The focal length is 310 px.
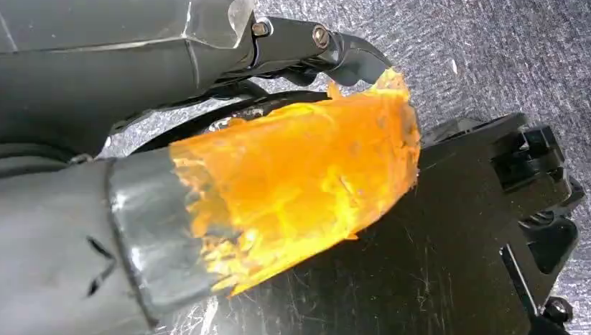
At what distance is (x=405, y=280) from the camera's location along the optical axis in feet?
0.307

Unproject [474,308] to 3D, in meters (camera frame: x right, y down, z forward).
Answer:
(0.062, 0.049, 0.103)

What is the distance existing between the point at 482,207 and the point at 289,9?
0.544m

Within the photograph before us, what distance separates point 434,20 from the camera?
0.454 m

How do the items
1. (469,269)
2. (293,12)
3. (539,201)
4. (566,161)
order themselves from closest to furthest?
(469,269)
(539,201)
(566,161)
(293,12)

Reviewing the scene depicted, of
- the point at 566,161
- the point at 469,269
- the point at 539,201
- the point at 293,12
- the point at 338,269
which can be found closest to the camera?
the point at 338,269

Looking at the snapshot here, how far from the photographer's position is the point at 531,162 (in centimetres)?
14.9

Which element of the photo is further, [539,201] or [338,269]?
[539,201]

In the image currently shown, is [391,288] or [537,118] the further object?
[537,118]

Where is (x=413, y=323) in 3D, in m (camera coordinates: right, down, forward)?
(0.036, 0.047, 0.091)

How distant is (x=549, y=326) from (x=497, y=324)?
0.607 ft

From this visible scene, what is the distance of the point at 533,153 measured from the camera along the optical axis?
15.7 cm

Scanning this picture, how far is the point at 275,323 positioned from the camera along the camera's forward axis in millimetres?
77

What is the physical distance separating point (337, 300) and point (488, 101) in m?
0.460

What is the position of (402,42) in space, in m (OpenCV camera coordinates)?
(0.169, -0.198, 0.480)

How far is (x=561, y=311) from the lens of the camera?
241mm

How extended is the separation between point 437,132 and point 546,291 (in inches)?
14.41

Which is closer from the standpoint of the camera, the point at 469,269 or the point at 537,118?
the point at 469,269

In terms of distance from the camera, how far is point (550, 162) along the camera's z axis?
14.7cm

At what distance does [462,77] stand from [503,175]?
1.126 ft

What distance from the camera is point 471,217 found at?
115 millimetres

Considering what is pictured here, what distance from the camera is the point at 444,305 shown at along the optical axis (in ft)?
0.321
